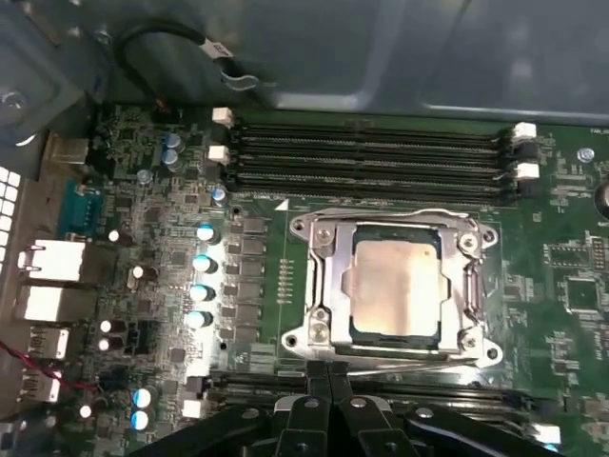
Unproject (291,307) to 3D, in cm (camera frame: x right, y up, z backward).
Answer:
(-0.5, -3.6, -18.1)

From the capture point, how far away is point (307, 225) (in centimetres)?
18.7

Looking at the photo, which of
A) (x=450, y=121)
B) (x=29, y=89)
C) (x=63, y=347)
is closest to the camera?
(x=29, y=89)

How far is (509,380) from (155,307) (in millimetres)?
170

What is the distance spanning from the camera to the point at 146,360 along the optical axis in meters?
0.177

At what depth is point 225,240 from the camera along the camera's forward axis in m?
0.187

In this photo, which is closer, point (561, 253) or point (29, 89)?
point (29, 89)

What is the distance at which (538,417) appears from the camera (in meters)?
0.158

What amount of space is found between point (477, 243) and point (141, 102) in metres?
0.187

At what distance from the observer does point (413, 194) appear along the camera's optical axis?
0.190 meters

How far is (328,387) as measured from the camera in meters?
0.131

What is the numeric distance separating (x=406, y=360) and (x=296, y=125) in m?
0.128

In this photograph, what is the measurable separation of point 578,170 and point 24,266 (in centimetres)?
26.6

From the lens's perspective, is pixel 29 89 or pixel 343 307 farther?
pixel 343 307

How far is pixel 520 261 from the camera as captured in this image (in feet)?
0.604

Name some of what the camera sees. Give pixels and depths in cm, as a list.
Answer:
- cpu cover [324, 286]: 17.8 cm

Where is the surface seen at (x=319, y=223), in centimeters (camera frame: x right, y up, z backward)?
(0.8, 0.5, -18.5)

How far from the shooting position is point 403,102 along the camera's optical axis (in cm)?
19.0
